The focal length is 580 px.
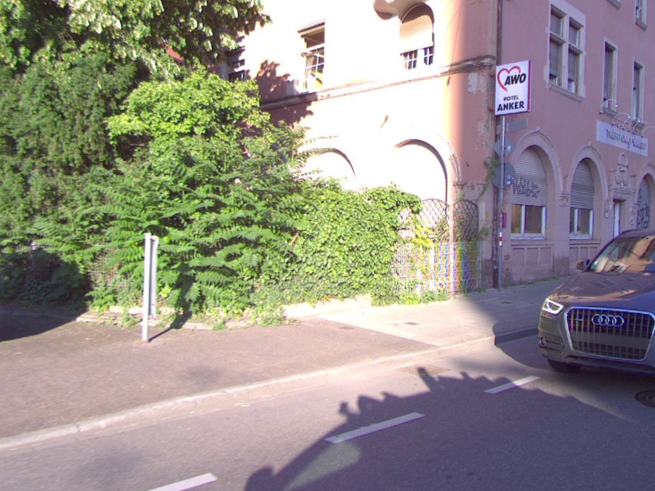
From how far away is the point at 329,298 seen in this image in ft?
31.8

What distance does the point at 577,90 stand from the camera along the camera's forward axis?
1683 centimetres

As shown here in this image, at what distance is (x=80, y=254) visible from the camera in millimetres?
9034

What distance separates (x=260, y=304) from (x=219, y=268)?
0.83m

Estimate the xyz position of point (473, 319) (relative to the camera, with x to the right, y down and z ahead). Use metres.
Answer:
(2.36, 1.15, 9.40)

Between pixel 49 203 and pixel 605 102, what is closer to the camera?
pixel 49 203

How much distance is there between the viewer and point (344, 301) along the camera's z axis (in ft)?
32.6

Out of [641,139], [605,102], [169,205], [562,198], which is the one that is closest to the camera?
[169,205]

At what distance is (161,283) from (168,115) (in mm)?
2522

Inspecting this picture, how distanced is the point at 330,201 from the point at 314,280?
50.9 inches

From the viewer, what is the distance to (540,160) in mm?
15986

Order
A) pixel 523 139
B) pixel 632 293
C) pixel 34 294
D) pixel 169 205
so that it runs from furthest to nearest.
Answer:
pixel 523 139 → pixel 34 294 → pixel 169 205 → pixel 632 293

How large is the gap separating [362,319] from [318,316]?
2.27ft

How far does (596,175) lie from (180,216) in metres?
15.0

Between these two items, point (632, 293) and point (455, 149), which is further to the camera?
point (455, 149)

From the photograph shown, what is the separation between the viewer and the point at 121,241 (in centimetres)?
858

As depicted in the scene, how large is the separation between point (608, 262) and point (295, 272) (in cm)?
452

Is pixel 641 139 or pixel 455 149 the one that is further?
pixel 641 139

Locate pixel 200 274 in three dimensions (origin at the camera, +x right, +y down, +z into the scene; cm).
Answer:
(-189, 42, 855)

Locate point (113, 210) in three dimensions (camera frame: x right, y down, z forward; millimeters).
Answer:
(-3061, -482, 8173)

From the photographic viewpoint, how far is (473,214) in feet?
44.3

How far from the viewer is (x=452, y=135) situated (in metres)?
14.1

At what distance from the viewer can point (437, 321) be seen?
926 centimetres
